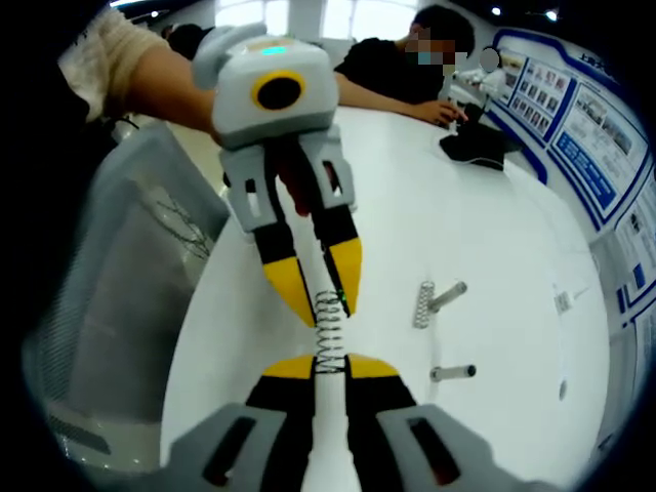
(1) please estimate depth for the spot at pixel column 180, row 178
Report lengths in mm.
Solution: The spot at pixel column 180, row 178 sits about 188 mm away.
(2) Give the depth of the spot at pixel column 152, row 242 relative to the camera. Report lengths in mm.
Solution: The spot at pixel column 152, row 242 sits about 196 mm away.
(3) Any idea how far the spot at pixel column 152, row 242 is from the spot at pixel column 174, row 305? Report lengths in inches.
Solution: Close to 3.5 in.
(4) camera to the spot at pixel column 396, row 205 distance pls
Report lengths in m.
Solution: 0.291 m from the camera.
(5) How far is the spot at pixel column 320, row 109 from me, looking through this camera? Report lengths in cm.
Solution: It's roughly 10.8 cm from the lens.
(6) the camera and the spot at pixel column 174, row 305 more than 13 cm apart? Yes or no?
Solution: yes
